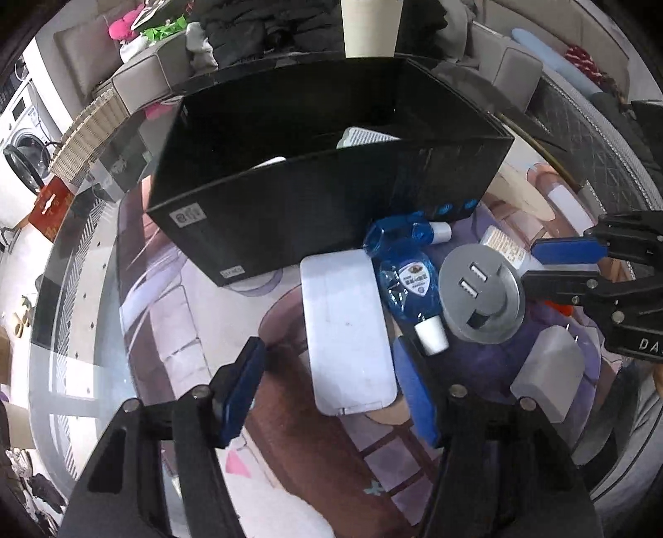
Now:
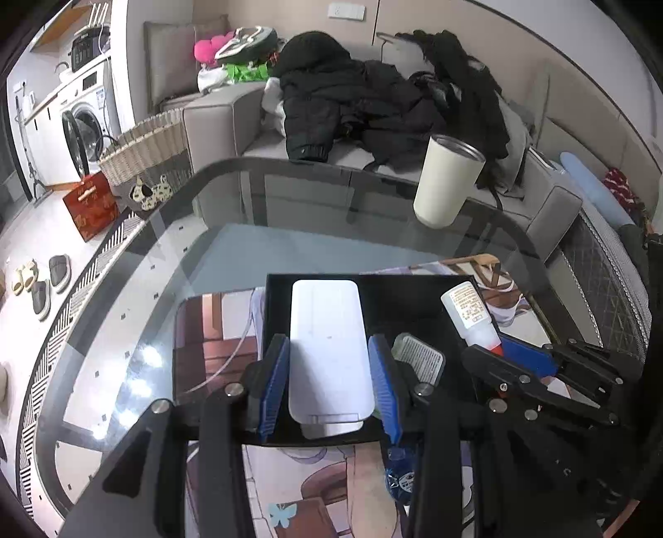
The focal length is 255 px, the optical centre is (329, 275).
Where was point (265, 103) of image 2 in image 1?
[190, 45]
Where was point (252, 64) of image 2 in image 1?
[169, 21]
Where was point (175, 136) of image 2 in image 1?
[113, 109]
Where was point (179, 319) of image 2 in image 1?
[123, 209]
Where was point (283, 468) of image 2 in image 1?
[233, 310]
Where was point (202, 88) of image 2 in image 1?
[127, 60]
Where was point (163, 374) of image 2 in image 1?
[110, 265]
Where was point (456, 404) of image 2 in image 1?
on the gripper
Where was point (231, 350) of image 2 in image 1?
hidden
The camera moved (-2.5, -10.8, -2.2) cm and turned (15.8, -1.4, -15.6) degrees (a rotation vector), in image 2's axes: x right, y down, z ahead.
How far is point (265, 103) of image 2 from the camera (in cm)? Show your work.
Match in image 1: (190, 45)
Lens distortion: too large to triangulate
Depth ≈ 72.2 cm
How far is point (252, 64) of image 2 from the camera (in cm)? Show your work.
Match in image 1: (169, 21)
Lens distortion: too large to triangulate
Depth ≈ 78.6 cm
